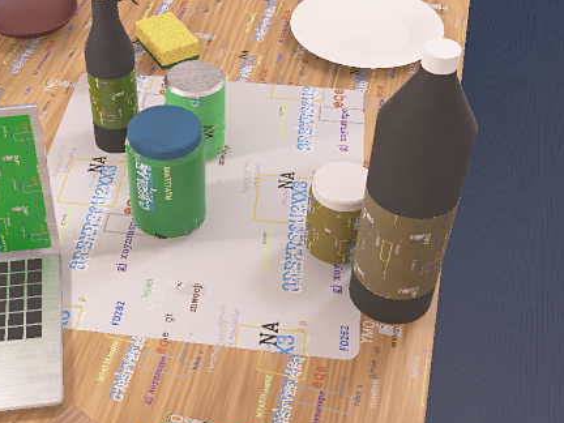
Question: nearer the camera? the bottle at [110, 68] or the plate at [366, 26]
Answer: the bottle

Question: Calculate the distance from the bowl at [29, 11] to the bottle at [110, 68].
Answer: around 40.0 cm

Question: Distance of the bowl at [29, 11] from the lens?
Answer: around 133.7 cm

